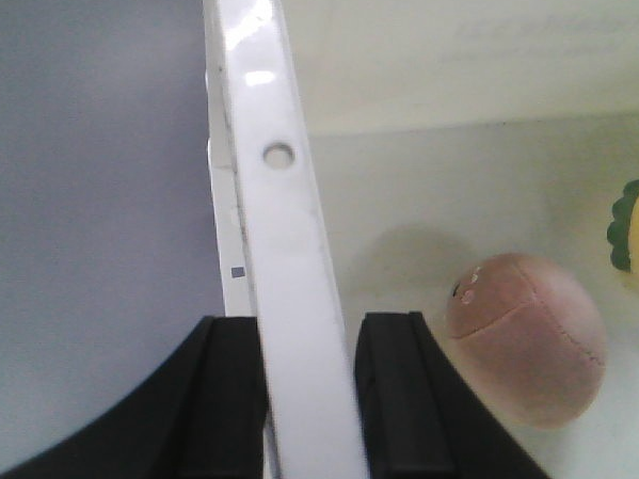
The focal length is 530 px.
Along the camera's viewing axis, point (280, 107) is 9.6cm out.
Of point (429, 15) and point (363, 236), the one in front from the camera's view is point (429, 15).
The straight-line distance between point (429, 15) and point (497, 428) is 22.1cm.
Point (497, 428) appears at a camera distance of 8.0cm.
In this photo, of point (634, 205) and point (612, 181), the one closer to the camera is point (634, 205).
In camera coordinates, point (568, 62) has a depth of 32.0cm.
